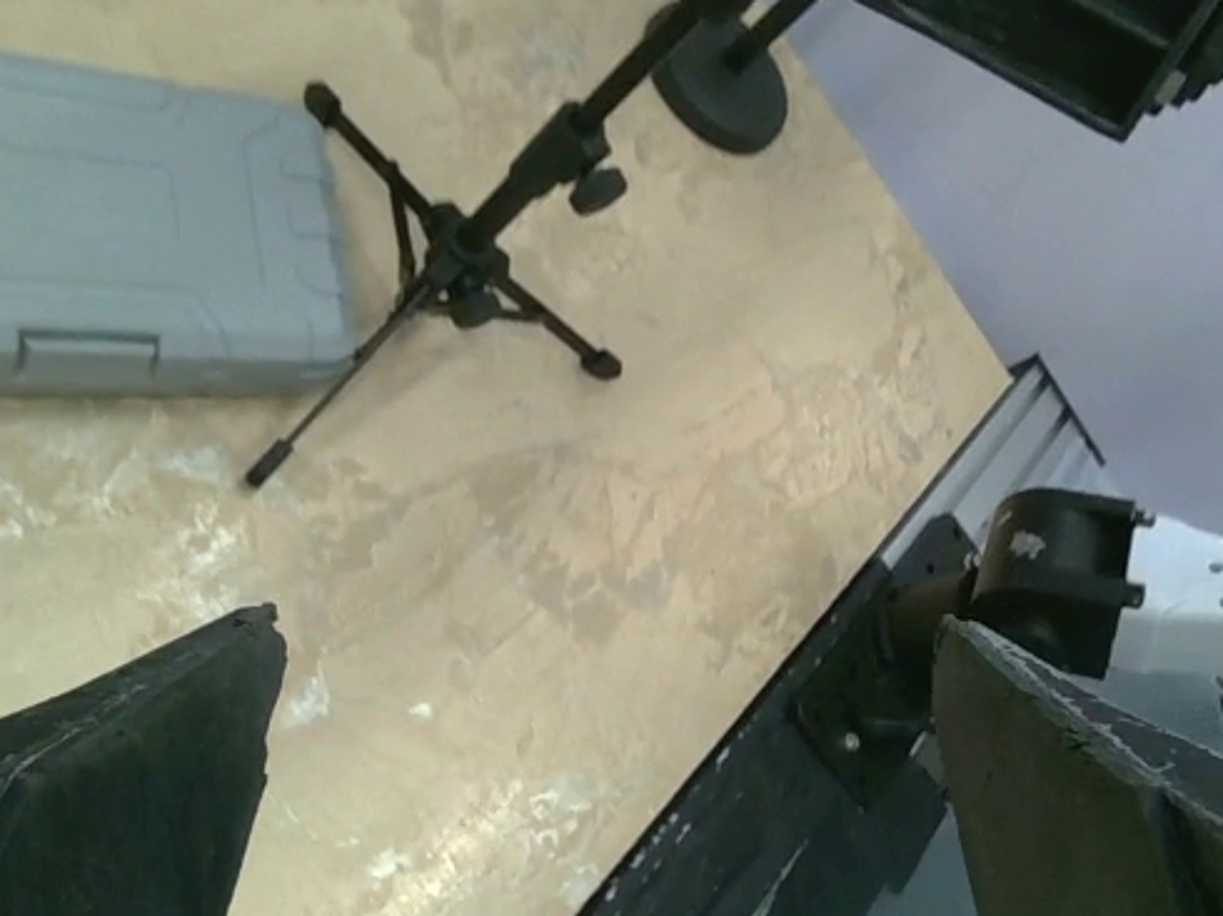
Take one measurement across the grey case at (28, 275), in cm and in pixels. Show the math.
Physical size: about 11.9 cm
Endpoints: (28, 61), (28, 393)
Apparent size = 393 - 61 = 332 px
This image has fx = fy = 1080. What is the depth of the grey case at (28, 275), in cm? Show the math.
Distance = focal length * physical size / apparent size = 1080 * 11.9 / 332 = 38.7 cm
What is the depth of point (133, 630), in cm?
38.3
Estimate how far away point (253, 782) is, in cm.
13.7
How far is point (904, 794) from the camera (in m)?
0.572
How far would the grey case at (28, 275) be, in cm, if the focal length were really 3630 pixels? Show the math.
Distance = focal length * physical size / apparent size = 3630 * 11.9 / 332 = 130.1 cm
